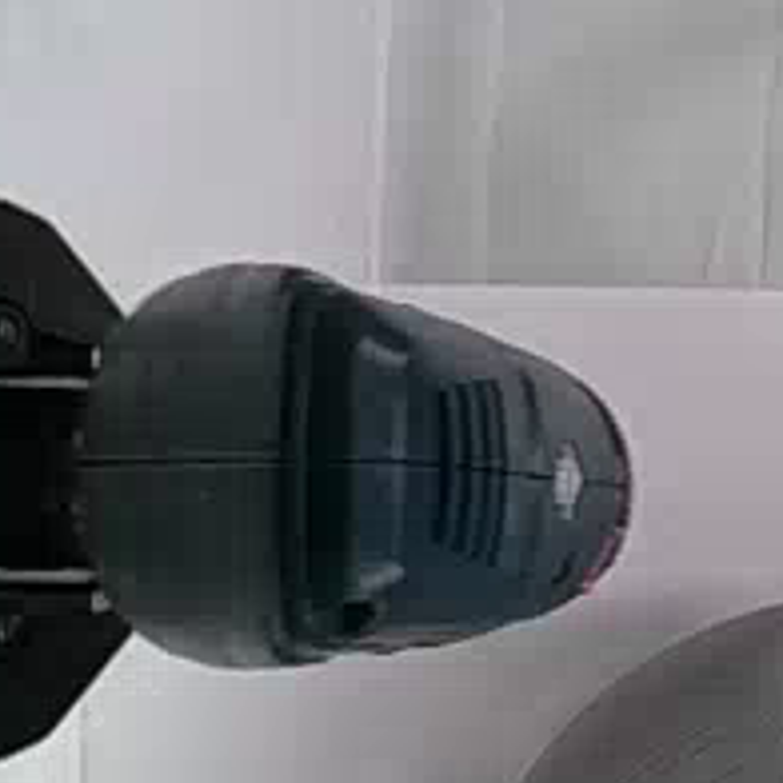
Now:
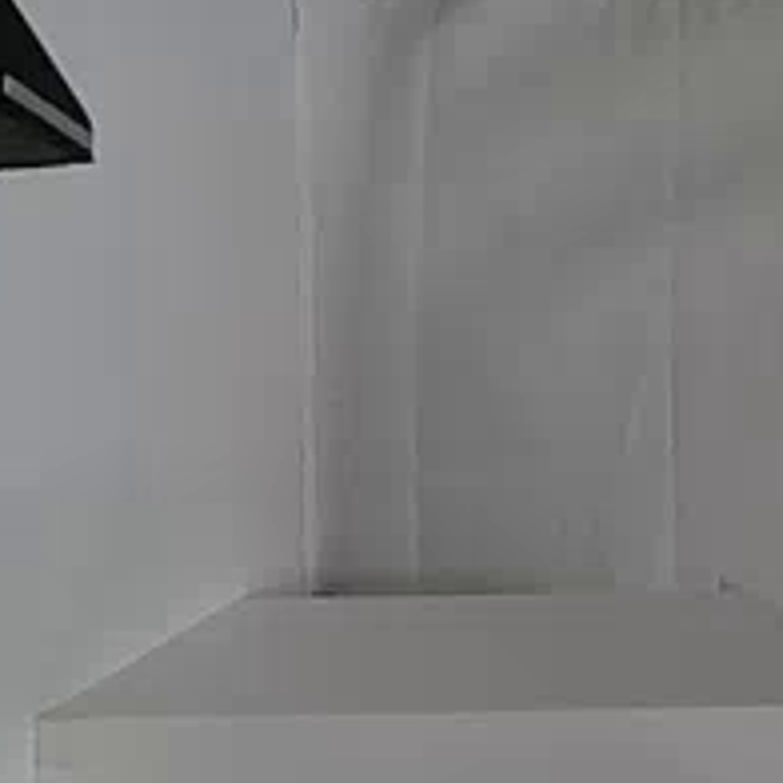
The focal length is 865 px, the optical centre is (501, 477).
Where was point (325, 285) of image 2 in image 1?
[398, 95]
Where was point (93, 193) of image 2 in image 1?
out of view
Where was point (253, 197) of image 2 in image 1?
out of view
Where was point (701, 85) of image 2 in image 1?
out of view
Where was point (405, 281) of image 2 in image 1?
[482, 93]
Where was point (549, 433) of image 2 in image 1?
[628, 260]
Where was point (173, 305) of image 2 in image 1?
out of view
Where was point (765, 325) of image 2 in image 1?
out of view
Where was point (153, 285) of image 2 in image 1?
out of view
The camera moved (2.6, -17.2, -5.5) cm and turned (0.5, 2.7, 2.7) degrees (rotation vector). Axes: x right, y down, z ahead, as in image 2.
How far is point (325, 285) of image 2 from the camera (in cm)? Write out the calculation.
Match in image 1: (398, 95)
Lens distortion: small
With the camera's turn undone = (398, 95) rotated by (-0.5, -2.7, -2.7) degrees = (339, 108)
Parallax in y = 108 - 285 = -177 px
Pixels from centre = 108 - 477 = -369 px
Depth = (focal length · move down - pixels from centre · move ahead) / parallax = (865 · (-17.2) - (-369) · (-5.5)) / (-177) = (-14878 - 2029.5) / (-177) = -16907.5 / (-177) = 95.5 cm
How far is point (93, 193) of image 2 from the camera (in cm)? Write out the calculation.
Match in image 1: out of view, so can't triangulate
Depth ≈ 45.7 cm
